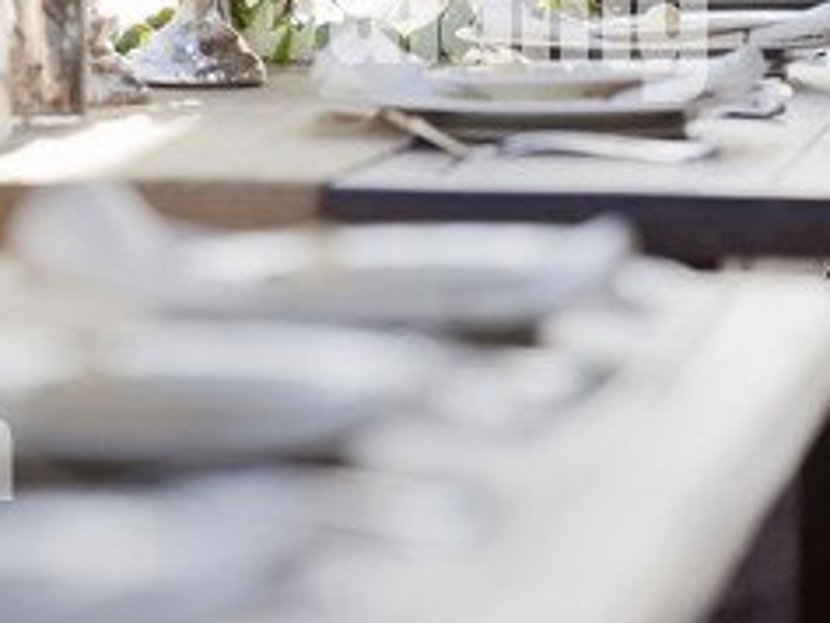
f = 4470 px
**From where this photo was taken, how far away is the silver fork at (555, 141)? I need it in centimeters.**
268 cm.

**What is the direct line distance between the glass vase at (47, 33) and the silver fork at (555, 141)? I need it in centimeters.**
33 cm.

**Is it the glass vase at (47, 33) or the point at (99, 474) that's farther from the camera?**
The glass vase at (47, 33).

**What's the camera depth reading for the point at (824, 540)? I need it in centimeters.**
370 cm.

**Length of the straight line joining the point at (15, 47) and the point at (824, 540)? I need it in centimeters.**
116 cm.

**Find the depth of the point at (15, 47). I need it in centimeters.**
278 cm.

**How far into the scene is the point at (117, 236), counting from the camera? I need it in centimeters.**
225 cm.

